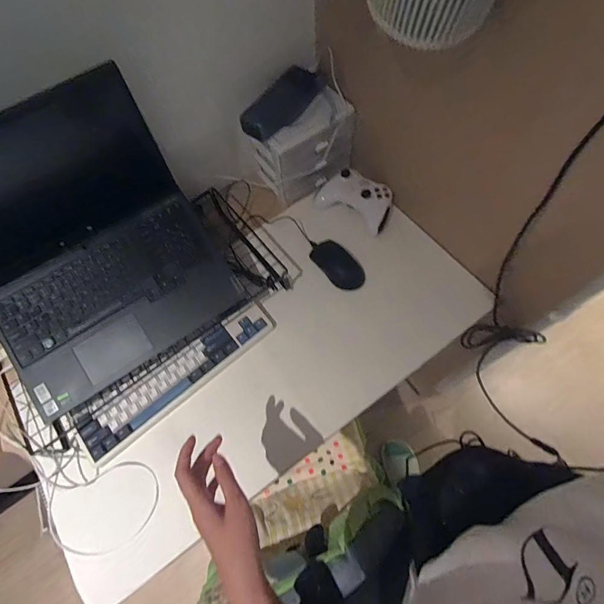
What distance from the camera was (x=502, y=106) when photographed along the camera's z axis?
0.49 m

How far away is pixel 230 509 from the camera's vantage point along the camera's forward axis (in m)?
0.35

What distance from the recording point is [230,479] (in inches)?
14.83

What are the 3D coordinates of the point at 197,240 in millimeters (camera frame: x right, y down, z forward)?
(-176, -103, 607)

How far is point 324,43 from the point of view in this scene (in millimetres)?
633

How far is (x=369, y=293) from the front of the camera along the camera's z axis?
0.70 m

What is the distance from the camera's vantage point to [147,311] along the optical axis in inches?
23.22

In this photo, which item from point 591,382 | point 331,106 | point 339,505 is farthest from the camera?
point 591,382

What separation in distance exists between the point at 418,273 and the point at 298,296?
22.9cm

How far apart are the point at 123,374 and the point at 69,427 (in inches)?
6.09

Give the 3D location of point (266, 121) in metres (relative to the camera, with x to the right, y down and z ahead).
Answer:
(-0.063, -0.315, 0.625)

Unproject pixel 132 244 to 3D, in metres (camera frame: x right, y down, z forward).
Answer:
(-0.285, -0.097, 0.600)

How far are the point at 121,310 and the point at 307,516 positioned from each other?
564mm

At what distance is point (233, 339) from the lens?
0.65 metres

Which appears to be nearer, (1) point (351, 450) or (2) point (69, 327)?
(2) point (69, 327)

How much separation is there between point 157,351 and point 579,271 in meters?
0.65

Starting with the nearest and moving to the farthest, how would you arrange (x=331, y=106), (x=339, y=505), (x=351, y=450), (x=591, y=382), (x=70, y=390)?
(x=70, y=390) < (x=331, y=106) < (x=339, y=505) < (x=351, y=450) < (x=591, y=382)

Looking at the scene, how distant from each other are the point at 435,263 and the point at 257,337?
35.8cm

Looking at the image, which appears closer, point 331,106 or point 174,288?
point 174,288

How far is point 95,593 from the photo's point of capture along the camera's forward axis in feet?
1.81

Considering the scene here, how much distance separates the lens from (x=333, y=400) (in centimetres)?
64.0

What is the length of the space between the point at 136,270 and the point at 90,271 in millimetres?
73

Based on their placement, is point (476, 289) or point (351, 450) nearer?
point (476, 289)
